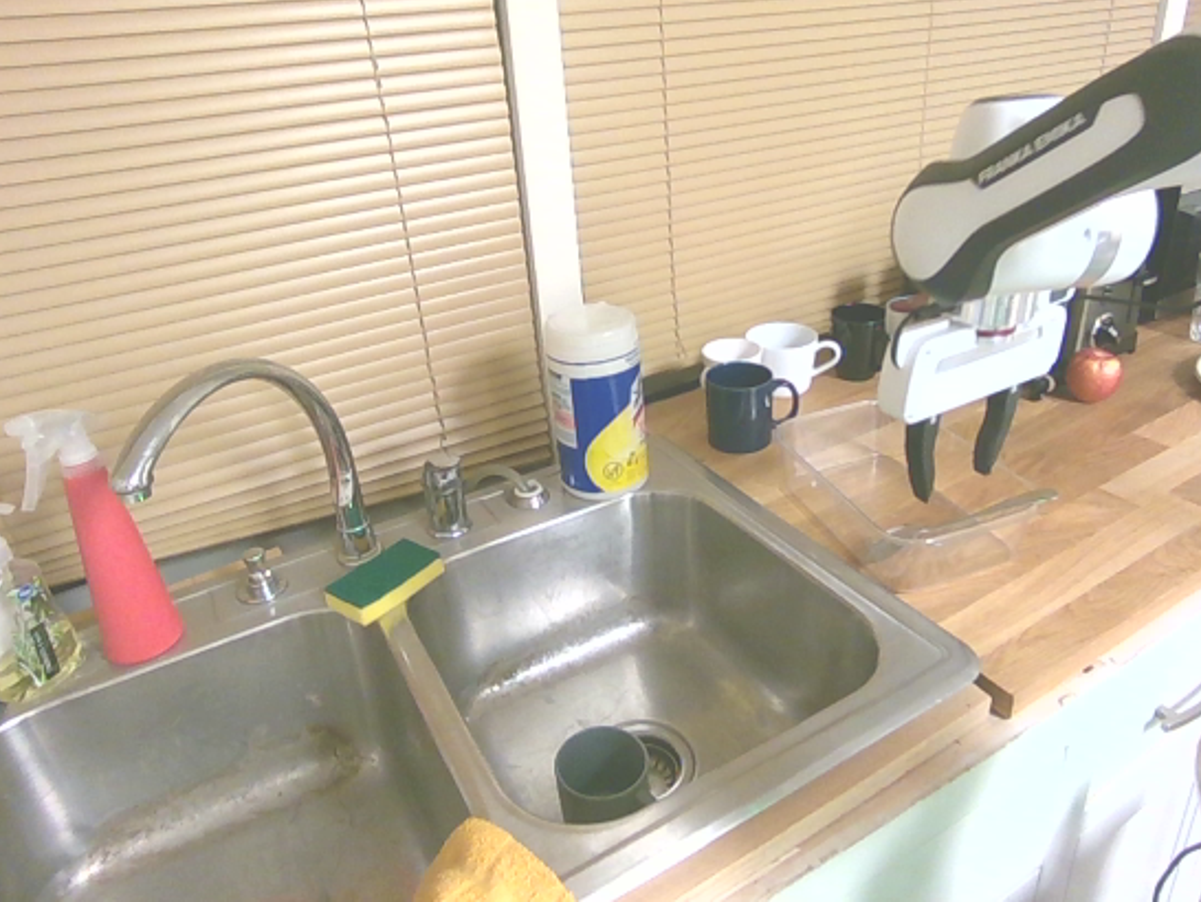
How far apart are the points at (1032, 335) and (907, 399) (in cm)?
15.4
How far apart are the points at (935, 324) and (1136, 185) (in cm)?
25.8
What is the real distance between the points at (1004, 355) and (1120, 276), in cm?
15.7
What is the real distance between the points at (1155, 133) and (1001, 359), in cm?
34.2
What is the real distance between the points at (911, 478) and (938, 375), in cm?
11.9
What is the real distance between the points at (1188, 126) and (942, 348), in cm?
30.2
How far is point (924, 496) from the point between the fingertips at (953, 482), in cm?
4.9
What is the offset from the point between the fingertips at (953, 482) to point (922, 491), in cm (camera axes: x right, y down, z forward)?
-3.9, 0.4, -3.0
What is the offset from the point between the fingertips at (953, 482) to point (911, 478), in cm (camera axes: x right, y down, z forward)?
-4.7, -0.7, -2.3
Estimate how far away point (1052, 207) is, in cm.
50.1
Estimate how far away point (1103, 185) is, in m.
0.47
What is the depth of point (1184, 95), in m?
0.42
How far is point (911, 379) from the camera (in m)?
0.70
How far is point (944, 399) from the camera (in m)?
0.73
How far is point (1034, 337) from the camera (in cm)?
77.3
